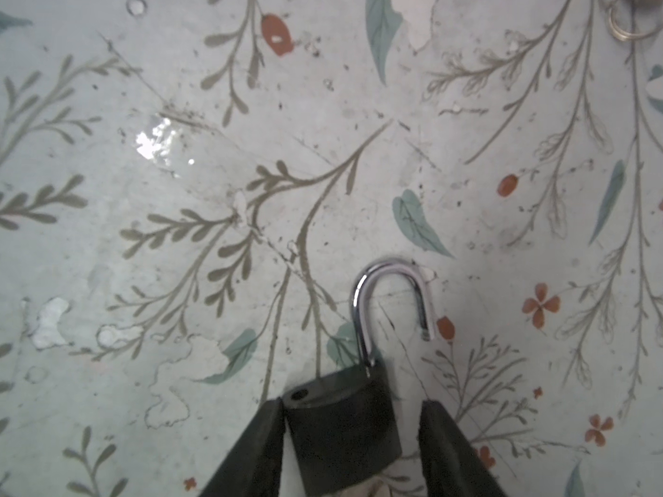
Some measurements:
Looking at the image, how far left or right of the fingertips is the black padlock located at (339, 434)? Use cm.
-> 0.3 centimetres left.
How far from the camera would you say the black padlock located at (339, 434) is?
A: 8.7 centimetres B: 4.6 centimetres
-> A
